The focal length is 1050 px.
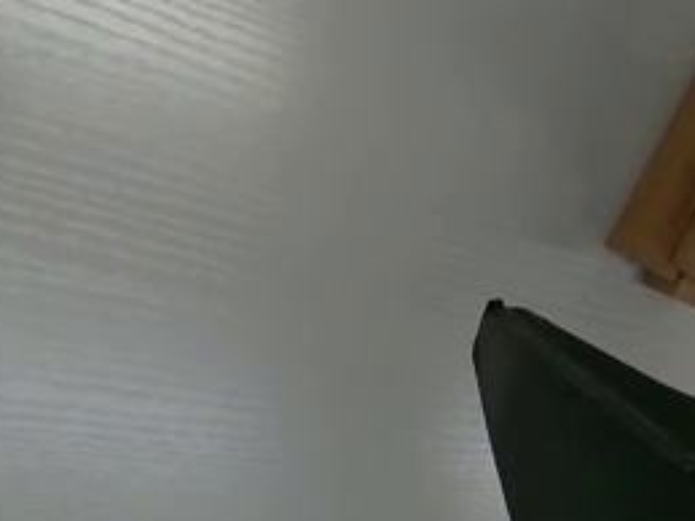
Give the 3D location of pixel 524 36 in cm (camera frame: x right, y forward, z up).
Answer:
(5.5, 33.6, 7.0)

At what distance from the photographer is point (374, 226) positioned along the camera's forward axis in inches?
13.02

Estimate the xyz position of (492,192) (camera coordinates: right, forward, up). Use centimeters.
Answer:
(4.6, 35.2, 2.3)

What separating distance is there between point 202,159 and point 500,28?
105mm

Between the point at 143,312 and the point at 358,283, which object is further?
the point at 358,283

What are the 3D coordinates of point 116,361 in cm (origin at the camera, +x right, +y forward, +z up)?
(-6.6, 29.9, -2.9)

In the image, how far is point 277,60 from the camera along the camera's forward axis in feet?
0.958

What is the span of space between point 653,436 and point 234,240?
0.217 m

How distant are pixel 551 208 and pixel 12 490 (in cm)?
19.8

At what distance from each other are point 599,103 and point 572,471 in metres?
0.265

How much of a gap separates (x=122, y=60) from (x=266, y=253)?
76mm

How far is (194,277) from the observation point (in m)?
0.303

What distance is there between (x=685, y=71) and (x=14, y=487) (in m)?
0.262

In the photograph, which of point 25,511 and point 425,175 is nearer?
point 25,511

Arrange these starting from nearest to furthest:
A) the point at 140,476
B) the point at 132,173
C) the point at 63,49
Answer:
1. the point at 63,49
2. the point at 132,173
3. the point at 140,476

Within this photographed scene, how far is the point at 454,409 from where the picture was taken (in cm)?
37.7

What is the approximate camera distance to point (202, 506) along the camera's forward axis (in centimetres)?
33.3

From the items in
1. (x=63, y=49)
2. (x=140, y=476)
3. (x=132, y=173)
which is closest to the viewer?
(x=63, y=49)

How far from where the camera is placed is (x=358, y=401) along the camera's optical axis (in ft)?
1.156

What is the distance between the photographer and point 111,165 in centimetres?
27.6

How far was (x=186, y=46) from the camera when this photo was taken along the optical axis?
0.905ft

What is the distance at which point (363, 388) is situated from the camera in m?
0.352

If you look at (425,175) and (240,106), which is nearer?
(240,106)
